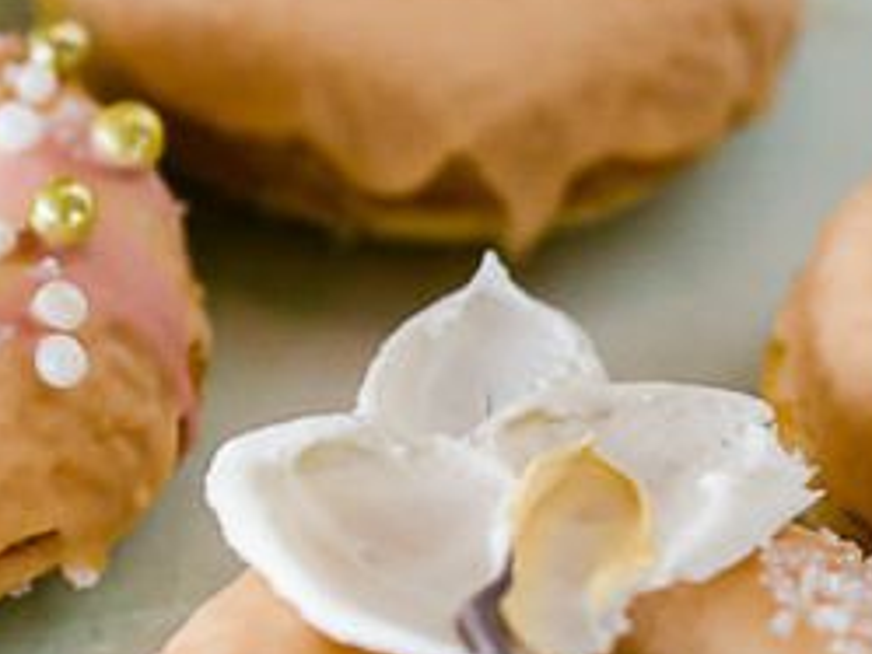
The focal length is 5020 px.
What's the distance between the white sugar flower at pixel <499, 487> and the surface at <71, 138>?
Approx. 2.6 in.
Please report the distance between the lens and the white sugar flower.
Approx. 16.4 in.
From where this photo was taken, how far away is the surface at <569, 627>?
Approx. 16.2 in.
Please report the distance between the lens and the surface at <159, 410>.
Approx. 17.6 in.
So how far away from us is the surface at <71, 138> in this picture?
Approx. 18.2 in.
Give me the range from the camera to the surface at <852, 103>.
Approx. 20.6 in.
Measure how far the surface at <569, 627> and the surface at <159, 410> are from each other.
Approx. 2.1 in.
